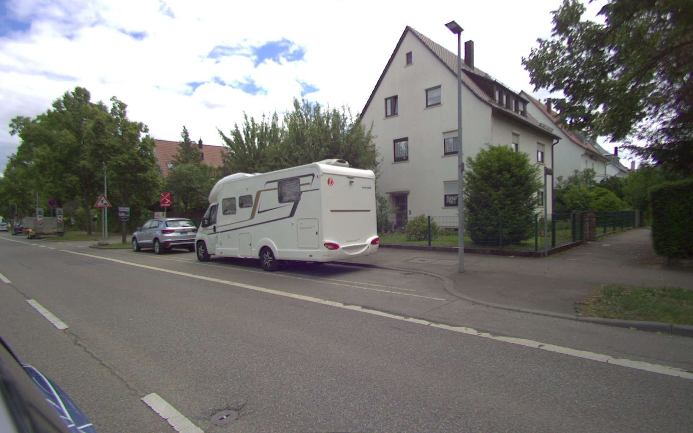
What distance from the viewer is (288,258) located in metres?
9.54

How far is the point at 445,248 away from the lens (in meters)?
12.4

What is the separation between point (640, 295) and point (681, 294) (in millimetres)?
628

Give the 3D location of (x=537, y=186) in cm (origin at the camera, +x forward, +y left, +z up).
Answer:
(1165, -637, 90)

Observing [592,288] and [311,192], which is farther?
[311,192]

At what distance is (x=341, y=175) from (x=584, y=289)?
572 cm

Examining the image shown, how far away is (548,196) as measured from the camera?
10.4 metres

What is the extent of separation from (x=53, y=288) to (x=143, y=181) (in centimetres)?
1377

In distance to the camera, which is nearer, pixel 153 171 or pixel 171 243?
pixel 171 243

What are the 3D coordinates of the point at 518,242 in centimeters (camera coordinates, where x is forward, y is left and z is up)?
(1244, -612, -91)

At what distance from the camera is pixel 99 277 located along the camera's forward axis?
9.70 m

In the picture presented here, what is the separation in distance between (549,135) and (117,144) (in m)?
26.6

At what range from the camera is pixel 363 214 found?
9.94 m

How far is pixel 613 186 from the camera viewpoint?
2987 centimetres

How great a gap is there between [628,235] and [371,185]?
15199 millimetres

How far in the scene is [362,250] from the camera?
9770mm

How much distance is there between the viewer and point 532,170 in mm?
11761

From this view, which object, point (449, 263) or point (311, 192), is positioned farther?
point (449, 263)

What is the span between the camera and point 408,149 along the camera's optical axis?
21.6 meters

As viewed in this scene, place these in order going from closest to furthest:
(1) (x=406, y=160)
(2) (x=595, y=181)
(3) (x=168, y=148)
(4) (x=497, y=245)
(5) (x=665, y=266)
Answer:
(5) (x=665, y=266)
(4) (x=497, y=245)
(1) (x=406, y=160)
(2) (x=595, y=181)
(3) (x=168, y=148)

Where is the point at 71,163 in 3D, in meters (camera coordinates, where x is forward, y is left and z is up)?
(31.71, 23.78, 4.45)

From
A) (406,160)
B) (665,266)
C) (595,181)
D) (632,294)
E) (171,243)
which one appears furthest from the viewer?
(595,181)

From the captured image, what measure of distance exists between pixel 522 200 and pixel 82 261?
1660 centimetres
